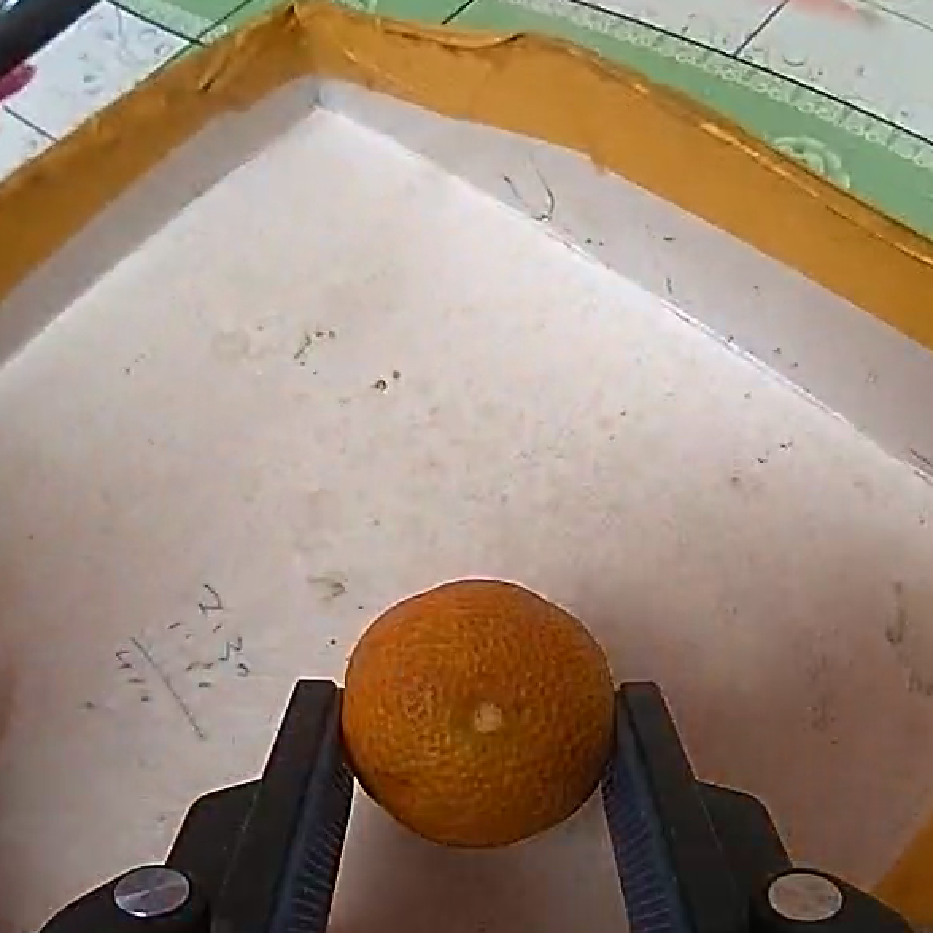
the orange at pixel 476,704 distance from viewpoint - 10.4 centimeters.
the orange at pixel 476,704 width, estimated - 3.1 centimeters.
